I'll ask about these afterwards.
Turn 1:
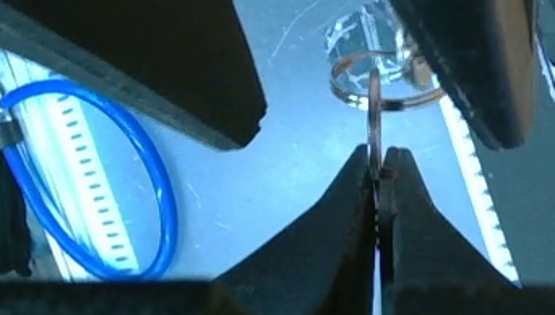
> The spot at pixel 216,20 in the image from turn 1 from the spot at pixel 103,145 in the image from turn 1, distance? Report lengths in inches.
20.4 in
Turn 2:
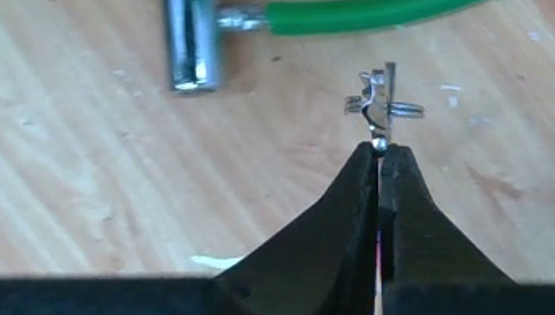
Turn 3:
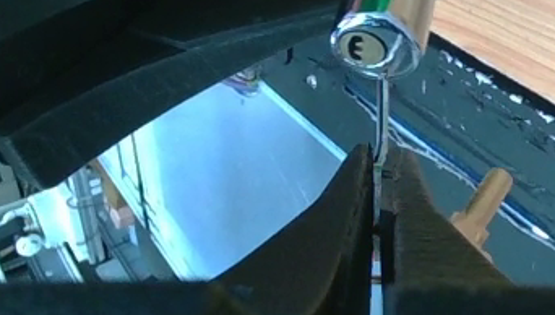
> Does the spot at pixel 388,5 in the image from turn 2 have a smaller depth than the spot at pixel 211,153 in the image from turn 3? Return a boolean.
True
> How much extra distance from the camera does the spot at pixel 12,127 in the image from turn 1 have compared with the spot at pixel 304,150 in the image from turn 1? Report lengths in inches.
9.2 in
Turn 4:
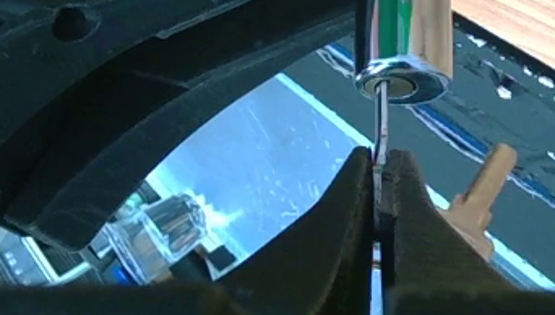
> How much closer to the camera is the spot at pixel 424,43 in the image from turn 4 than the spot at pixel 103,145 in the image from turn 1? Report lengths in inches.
18.7 in
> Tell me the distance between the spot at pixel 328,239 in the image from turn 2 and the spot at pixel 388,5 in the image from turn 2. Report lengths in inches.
6.7 in
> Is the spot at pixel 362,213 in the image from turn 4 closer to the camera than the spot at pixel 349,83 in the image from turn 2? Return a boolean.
True
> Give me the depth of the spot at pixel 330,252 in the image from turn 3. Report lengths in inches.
3.5 in
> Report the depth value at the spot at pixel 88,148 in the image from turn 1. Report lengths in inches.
24.9 in
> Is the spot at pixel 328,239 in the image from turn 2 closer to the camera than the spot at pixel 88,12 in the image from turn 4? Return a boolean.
True
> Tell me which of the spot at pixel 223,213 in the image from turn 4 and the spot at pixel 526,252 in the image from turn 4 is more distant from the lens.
The spot at pixel 223,213 in the image from turn 4
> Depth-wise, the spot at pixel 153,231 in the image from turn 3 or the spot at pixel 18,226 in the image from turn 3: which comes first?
The spot at pixel 153,231 in the image from turn 3
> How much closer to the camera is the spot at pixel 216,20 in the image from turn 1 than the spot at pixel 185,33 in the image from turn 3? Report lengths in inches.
3.0 in
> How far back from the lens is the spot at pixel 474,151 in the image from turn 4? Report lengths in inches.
13.3 in
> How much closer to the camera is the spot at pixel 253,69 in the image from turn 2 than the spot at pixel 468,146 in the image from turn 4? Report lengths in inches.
2.9 in
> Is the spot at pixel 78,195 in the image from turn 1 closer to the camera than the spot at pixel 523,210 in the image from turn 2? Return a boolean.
False
